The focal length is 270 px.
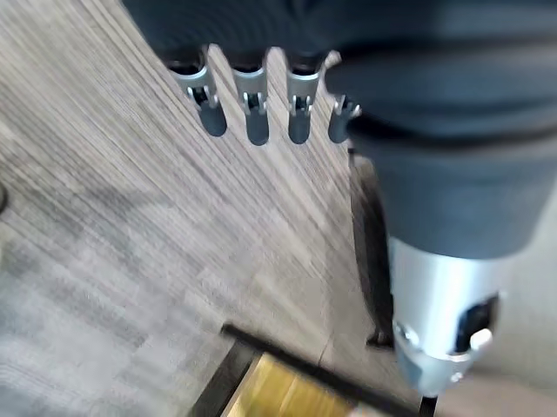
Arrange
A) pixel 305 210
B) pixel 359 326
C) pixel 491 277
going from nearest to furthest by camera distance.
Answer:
1. pixel 491 277
2. pixel 305 210
3. pixel 359 326

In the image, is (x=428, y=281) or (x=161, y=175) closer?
(x=428, y=281)

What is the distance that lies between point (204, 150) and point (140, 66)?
15.2 cm

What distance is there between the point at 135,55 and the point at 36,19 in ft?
0.39

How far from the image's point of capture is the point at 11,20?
0.33 metres

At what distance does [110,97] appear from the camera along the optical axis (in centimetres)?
39.8

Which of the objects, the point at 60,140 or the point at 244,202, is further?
the point at 244,202

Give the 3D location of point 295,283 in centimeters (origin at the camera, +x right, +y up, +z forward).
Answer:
(2.6, -13.7, 62.6)

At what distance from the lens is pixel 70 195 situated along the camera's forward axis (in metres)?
0.37

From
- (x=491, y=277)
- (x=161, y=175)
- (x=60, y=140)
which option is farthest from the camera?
(x=161, y=175)

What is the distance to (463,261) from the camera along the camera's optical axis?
0.223ft

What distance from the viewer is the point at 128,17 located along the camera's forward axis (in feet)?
1.35

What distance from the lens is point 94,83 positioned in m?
0.39

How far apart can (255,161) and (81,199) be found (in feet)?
0.99

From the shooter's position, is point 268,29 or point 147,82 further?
point 147,82

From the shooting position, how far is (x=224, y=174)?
516 millimetres

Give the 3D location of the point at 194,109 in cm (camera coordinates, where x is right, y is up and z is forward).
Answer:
(-15.7, 20.1, 47.9)

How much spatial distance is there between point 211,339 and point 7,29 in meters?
0.52

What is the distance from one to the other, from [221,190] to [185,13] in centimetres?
45.4

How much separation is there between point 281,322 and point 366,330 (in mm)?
337

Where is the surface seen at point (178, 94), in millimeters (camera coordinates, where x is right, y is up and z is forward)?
(-178, 220, 462)

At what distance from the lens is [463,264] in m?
0.07

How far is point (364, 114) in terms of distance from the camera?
0.07 meters
